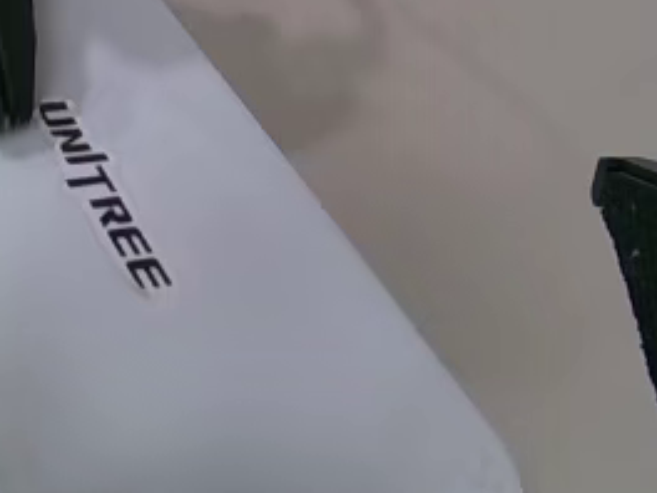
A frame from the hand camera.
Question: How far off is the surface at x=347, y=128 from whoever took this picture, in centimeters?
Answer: 26.8 cm

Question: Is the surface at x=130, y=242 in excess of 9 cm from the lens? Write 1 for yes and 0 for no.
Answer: 1

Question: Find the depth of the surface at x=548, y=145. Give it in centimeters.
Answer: 28.6 cm

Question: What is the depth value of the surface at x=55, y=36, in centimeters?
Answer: 23.9 cm

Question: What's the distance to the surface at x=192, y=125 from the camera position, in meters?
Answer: 0.232 m

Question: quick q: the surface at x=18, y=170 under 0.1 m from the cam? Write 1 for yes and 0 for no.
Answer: 0

